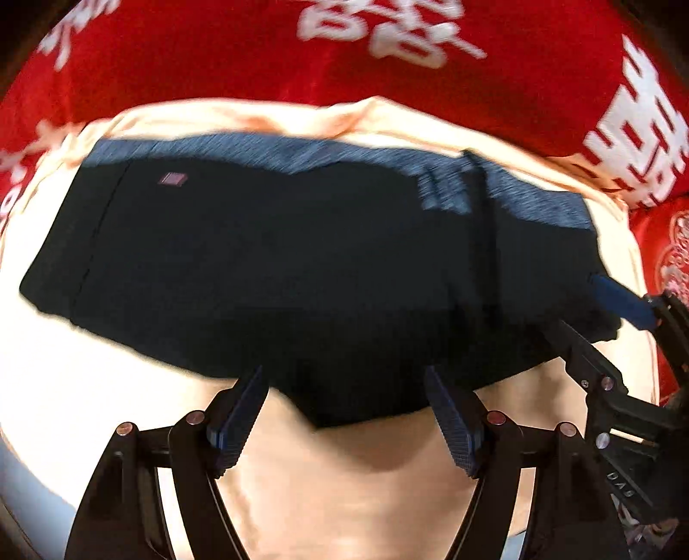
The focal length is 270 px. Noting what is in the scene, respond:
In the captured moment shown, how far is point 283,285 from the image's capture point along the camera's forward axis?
0.178 metres

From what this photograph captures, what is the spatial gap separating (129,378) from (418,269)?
236mm

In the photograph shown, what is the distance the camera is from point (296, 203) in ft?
0.643

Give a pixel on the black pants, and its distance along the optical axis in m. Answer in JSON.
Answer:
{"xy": [302, 267], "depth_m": 0.182}

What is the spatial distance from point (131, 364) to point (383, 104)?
0.324 m

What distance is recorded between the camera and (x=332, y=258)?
185 mm

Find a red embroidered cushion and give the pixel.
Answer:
(672, 259)

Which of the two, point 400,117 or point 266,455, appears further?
point 400,117

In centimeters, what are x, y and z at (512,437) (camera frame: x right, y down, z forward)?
(5.1, 4.5, 6.1)

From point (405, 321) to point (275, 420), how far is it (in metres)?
0.110

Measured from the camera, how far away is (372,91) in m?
0.202

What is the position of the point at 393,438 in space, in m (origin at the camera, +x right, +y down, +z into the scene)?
(0.032, 0.101, 0.160)

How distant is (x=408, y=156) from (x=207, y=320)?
20.8 centimetres

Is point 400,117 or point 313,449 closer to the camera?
point 313,449

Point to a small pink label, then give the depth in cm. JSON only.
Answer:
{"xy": [172, 179], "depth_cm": 18.4}

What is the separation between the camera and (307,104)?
0.710ft

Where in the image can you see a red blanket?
[302, 56]

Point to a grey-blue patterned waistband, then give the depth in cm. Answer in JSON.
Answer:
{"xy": [267, 151], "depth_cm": 19.7}

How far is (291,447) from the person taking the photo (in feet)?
0.508

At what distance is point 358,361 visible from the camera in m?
0.166

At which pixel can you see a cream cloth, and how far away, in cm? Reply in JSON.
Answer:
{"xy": [345, 483], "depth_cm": 15.0}

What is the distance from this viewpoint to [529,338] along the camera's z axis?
0.578 ft
